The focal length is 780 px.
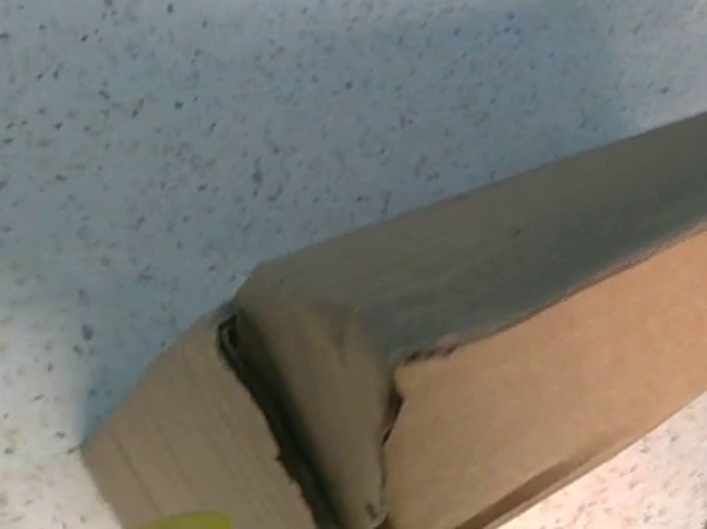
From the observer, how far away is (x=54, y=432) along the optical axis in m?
0.254

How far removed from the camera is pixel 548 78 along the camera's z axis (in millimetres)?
391

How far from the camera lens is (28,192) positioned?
0.271 meters

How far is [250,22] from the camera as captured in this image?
326 millimetres

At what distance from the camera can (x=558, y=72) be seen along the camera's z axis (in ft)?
1.296

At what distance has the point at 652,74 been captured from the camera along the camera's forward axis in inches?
16.88

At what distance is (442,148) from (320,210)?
7.0 centimetres

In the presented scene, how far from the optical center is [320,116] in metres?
0.327

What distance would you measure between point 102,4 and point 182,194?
0.078 m

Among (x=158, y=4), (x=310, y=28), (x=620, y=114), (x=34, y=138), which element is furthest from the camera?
(x=620, y=114)

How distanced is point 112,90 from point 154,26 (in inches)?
1.31

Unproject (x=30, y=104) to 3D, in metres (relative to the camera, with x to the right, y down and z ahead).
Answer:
(-0.109, -0.054, 0.280)

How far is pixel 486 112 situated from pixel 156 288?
0.579 ft

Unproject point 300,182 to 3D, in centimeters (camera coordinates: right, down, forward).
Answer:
(-2.0, -3.2, 31.5)

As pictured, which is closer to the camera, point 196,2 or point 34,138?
point 34,138

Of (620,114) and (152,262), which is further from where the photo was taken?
(620,114)

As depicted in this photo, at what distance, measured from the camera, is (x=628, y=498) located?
1.107 ft

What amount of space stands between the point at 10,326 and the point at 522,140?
0.233m

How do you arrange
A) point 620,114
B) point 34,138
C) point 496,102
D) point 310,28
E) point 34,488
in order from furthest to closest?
point 620,114 → point 496,102 → point 310,28 → point 34,138 → point 34,488

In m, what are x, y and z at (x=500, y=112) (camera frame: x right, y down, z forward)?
(0.071, -0.073, 0.370)

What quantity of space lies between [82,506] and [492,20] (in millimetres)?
283

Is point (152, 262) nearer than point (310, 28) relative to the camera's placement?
Yes

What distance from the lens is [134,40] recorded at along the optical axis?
0.992ft
